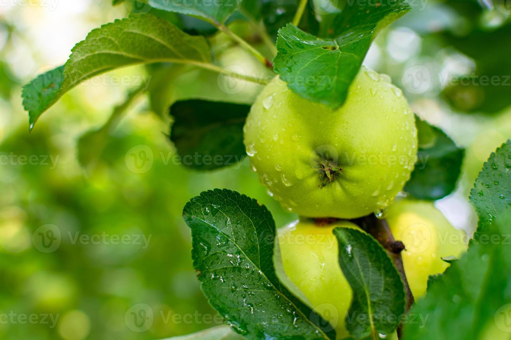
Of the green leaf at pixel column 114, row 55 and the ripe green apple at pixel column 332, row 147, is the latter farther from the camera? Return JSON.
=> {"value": false}
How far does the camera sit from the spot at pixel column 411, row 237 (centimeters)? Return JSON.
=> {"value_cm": 24.6}
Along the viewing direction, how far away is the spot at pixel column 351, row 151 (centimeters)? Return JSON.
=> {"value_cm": 21.0}
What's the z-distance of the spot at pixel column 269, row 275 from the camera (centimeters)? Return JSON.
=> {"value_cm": 20.9}
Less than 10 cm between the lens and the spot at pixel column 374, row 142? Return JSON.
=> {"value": false}
